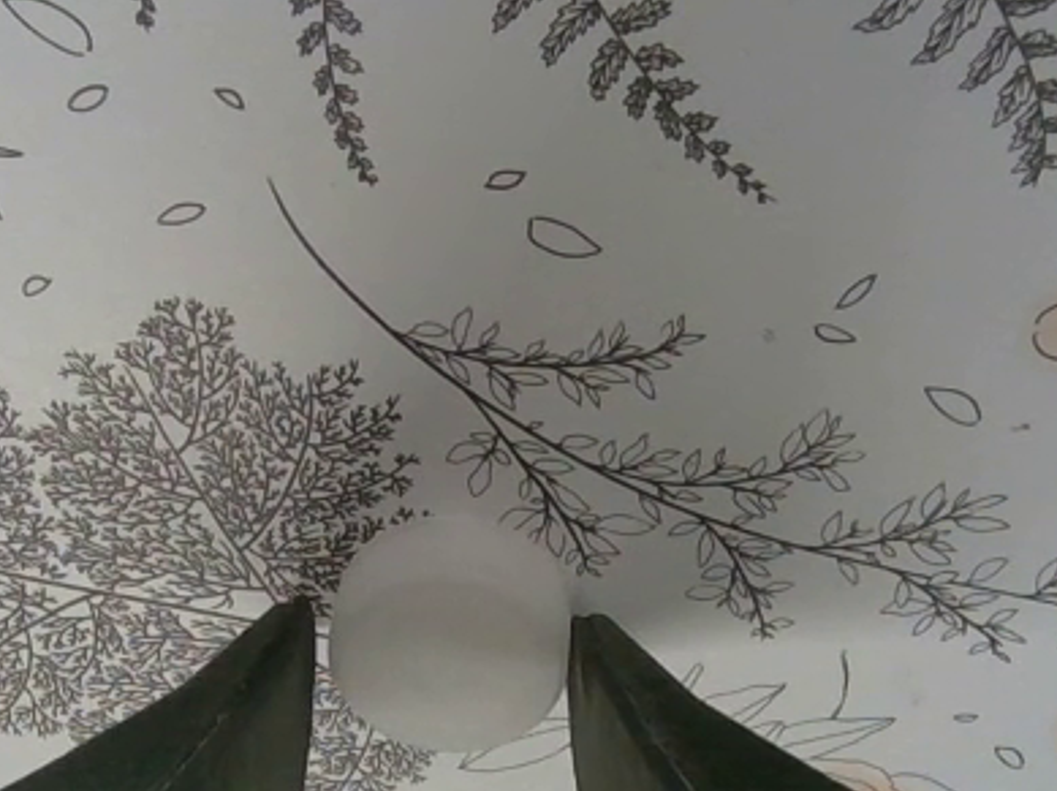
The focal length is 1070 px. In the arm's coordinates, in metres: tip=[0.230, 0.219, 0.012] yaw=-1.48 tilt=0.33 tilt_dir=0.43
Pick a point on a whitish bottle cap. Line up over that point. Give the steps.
Whitish bottle cap: at (446, 629)
Where the gripper would land: (438, 630)
Offset right in the picture ≈ 0.002 m
Offset up in the picture ≈ 0.007 m
Picture right, in the arm's axes = (cos(yaw), sin(yaw)) = (cos(-1.48), sin(-1.48)) = (0.091, -0.996)
Picture up, in the arm's axes = (-sin(yaw), cos(yaw)) = (0.996, 0.091)
Move = offset right × picture right + offset up × picture up = 0.002 × (0.091, -0.996) + 0.007 × (0.996, 0.091) = (0.007, -0.001) m
Target = tip + move = (0.230, 0.219) + (0.007, -0.001) = (0.237, 0.218) m
Length of the move = √(0.007² + (-0.001)²) = 0.007 m
Lined up before the move (within 0.02 m)? 0.007 < 0.02, so yes
